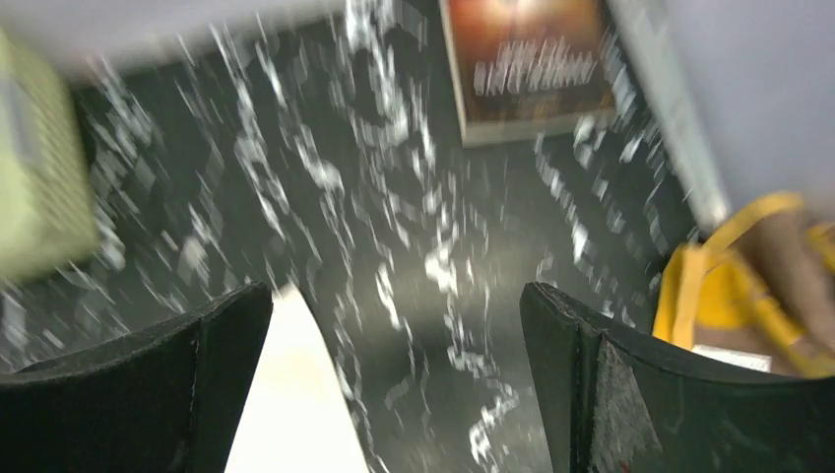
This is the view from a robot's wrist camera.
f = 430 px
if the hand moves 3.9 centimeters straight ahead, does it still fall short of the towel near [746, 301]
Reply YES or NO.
YES

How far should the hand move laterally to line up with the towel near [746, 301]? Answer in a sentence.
My estimate is 26.7 centimeters to the right.

